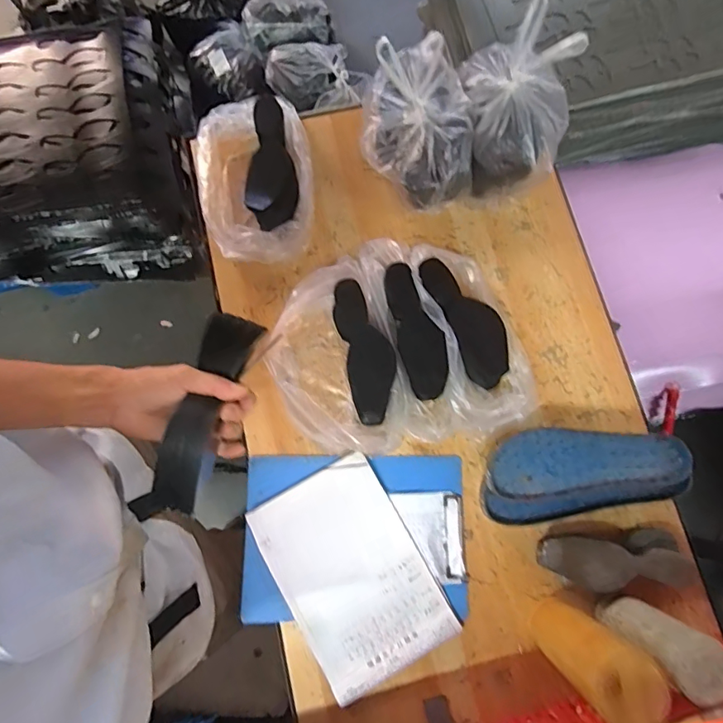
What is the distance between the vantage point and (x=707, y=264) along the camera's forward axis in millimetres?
1231

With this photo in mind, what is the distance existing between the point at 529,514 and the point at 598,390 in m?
0.227

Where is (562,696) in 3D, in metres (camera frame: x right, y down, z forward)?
(0.276, 0.460, 0.661)

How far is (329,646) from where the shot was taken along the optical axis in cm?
67.2

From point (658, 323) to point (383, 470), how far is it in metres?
0.927

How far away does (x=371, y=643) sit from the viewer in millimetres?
672

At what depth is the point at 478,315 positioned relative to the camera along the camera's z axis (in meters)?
0.699

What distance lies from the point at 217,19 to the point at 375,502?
1673 millimetres

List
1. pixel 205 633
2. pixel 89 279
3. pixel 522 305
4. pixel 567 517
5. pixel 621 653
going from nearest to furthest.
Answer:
pixel 621 653 < pixel 205 633 < pixel 567 517 < pixel 522 305 < pixel 89 279

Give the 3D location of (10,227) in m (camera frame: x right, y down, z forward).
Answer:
(-0.896, -0.343, 1.232)

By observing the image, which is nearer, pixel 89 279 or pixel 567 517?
pixel 567 517

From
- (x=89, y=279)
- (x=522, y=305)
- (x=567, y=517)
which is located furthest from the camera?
(x=89, y=279)

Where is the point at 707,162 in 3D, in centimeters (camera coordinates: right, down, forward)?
(91.7, -52.7, 127.8)

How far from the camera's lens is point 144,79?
4.267ft

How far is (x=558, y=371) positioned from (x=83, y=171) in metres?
1.245

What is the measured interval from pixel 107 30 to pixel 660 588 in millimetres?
1789

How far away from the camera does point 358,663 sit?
0.663 metres

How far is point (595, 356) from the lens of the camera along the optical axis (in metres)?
0.767

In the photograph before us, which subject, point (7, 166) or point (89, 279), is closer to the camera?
point (7, 166)

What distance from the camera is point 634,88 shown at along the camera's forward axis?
45.87 inches

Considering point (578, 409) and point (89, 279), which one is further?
point (89, 279)

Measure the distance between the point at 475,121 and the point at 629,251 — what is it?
774 mm

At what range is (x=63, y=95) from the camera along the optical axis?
1.301 metres
